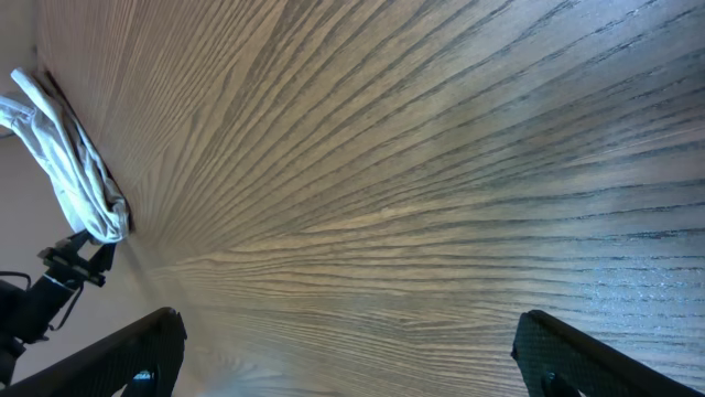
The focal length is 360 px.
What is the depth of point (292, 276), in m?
0.299
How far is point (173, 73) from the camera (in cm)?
29.0
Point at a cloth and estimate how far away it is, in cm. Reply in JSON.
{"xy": [40, 119], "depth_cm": 53.1}
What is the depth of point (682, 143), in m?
0.104
